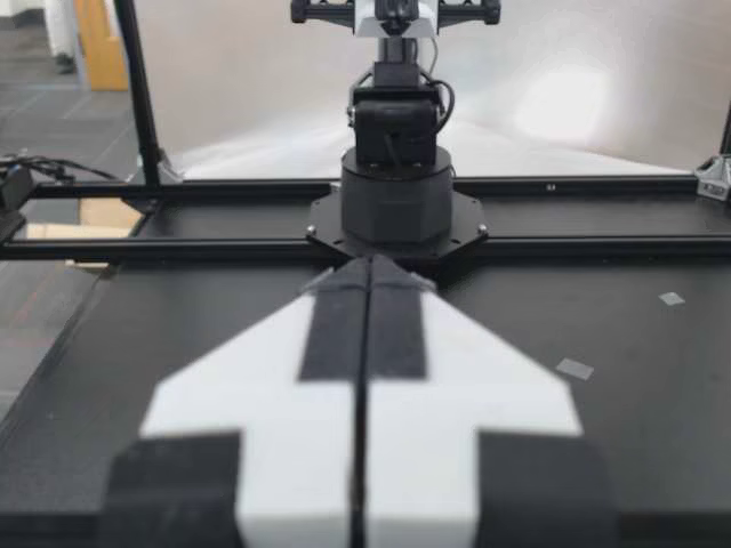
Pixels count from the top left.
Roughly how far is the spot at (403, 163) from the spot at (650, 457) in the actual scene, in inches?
14.6
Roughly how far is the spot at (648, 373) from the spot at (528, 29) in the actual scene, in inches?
20.1
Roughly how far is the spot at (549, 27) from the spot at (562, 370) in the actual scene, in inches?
20.0
